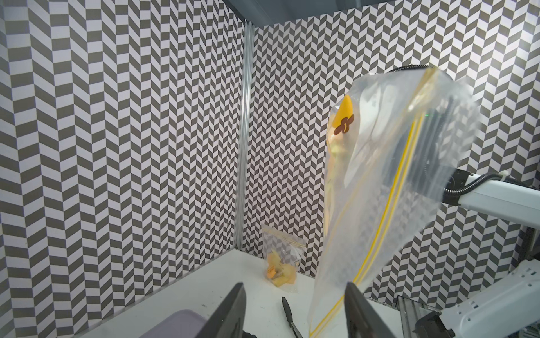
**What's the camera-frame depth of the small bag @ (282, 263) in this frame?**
Approximately 67.3 cm.

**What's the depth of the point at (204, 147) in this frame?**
Approximately 68.1 cm.

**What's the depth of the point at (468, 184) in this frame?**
Approximately 30.8 cm.

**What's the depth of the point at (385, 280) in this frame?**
Approximately 68.9 cm.

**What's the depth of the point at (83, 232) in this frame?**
Approximately 43.2 cm.

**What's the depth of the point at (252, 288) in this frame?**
Approximately 64.9 cm.

